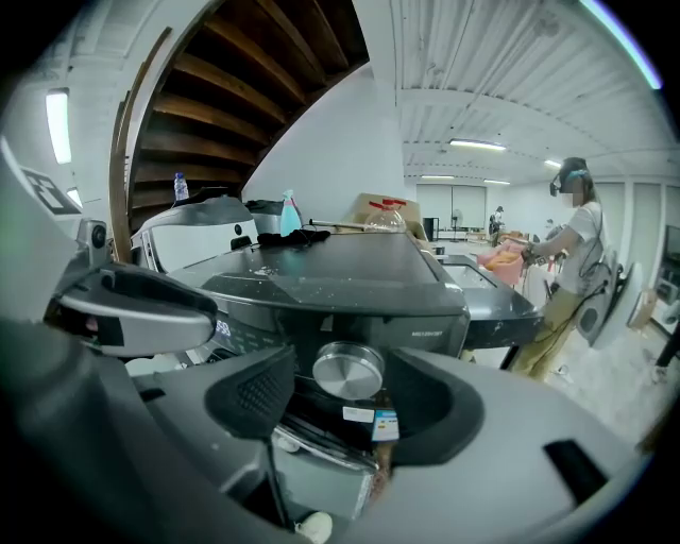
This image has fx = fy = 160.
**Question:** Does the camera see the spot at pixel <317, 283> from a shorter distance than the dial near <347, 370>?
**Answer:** Nope.

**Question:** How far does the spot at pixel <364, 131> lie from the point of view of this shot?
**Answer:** 1245mm.

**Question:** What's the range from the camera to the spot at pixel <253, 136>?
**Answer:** 1157mm.

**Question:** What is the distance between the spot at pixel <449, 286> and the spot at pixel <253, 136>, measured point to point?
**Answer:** 1864mm.

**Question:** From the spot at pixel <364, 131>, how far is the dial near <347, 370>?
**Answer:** 1800mm.

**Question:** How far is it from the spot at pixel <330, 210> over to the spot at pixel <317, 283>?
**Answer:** 1518mm.

